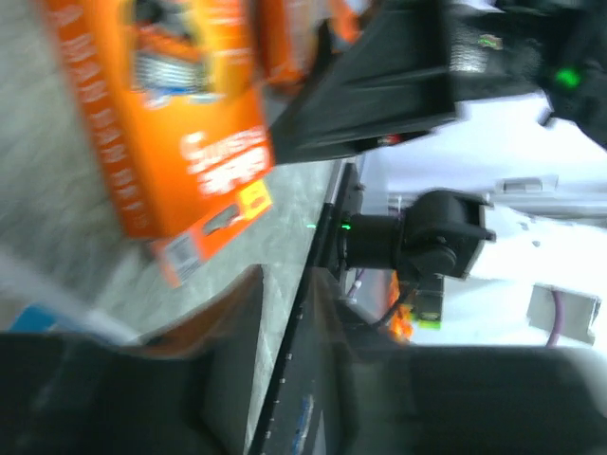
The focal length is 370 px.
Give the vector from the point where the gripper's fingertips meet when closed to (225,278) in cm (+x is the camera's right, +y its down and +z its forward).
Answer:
(-4.2, 1.2, 8.2)

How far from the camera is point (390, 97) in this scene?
0.177 metres

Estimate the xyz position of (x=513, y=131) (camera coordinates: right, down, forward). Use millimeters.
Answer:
(349, -163, 608)

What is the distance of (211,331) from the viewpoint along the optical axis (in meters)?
0.081

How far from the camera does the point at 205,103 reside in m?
0.172

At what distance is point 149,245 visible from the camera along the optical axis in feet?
0.564

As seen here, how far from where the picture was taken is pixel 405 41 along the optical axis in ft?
0.580

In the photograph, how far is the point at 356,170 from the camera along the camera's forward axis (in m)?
0.484

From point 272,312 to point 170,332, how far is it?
215 millimetres

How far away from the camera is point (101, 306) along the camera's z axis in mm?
149

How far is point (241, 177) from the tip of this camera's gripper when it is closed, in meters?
0.075

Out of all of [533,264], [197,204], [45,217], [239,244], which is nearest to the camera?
[45,217]

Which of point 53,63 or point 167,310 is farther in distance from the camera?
point 167,310

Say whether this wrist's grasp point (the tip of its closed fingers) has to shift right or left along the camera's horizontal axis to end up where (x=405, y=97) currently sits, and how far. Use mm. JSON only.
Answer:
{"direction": "right", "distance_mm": 56}

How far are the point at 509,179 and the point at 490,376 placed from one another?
78.5cm

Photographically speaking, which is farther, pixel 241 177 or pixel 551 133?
pixel 551 133

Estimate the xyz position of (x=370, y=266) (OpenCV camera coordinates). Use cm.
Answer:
(7.6, 4.1, 41.3)

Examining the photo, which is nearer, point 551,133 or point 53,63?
point 53,63

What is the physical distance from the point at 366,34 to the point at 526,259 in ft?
0.894

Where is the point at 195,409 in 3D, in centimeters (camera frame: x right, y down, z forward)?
(-1.8, 3.0, 6.1)

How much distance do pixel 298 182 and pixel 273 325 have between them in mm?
126

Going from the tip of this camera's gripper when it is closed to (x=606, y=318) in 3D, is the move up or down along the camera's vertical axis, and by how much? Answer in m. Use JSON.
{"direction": "down", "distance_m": 0.138}

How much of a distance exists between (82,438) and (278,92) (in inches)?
11.09

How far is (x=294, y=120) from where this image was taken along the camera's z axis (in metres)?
0.166

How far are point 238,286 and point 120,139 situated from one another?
2.95 inches

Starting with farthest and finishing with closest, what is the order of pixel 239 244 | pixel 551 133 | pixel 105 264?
pixel 551 133, pixel 239 244, pixel 105 264

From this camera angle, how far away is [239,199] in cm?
20.8
